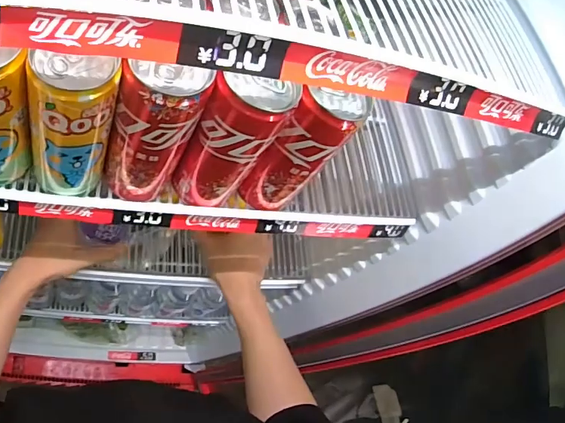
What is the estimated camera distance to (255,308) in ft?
1.892

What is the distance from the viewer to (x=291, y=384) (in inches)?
21.53

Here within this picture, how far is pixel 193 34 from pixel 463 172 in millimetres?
328

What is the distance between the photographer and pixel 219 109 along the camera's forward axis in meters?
0.285

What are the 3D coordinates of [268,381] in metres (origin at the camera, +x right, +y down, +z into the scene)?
(-0.005, 0.203, 0.539)

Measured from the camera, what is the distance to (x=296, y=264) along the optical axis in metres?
0.694

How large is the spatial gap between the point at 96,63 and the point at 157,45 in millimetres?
74

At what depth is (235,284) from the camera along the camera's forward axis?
577 mm

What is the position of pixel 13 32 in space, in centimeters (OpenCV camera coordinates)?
(-10.5, -7.3, 15.4)

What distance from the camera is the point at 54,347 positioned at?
105.9cm

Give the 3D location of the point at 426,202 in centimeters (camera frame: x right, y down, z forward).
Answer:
(15.4, -0.6, 47.2)

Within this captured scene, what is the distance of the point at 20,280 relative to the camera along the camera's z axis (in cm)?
44.7

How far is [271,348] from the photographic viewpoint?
0.565 meters

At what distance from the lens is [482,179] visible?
40.9 cm
